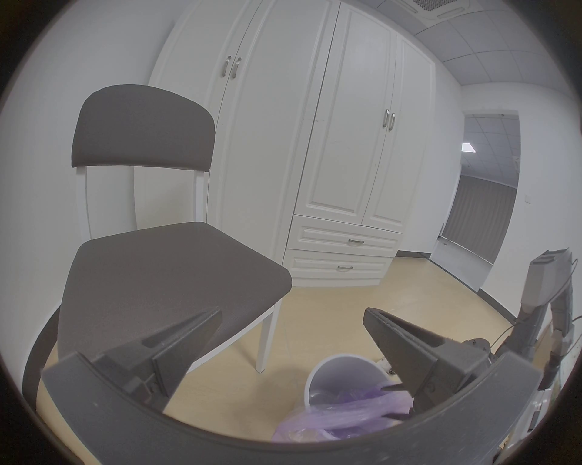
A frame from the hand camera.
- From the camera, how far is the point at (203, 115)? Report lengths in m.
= 0.353
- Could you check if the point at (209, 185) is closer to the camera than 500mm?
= No
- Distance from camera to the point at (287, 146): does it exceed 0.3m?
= Yes
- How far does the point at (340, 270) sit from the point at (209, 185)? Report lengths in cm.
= 85.3
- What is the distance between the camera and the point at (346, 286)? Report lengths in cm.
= 101.7
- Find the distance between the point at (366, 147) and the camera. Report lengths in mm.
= 679
